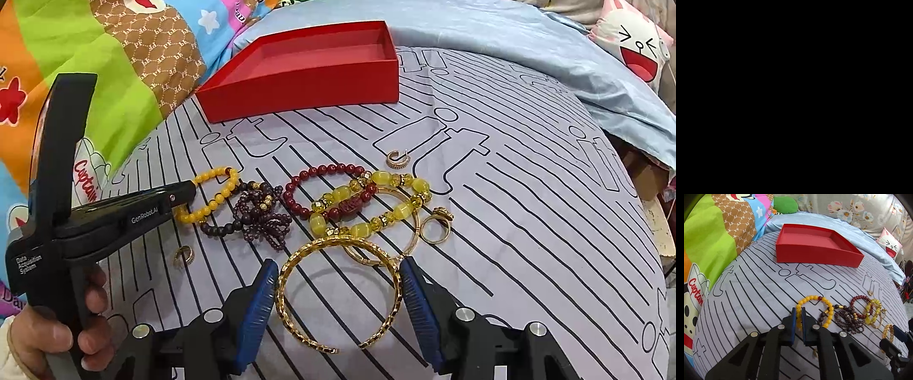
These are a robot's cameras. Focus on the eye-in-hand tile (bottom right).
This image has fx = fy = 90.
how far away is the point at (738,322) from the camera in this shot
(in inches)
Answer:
The depth is 4.2 inches.
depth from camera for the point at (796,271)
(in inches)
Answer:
7.4 inches.
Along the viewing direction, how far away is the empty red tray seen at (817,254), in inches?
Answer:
7.4 inches or so.
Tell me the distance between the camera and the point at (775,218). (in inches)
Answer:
The point at (775,218) sits about 17.5 inches away.
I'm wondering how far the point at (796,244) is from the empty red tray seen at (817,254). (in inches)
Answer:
About 2.1 inches apart.
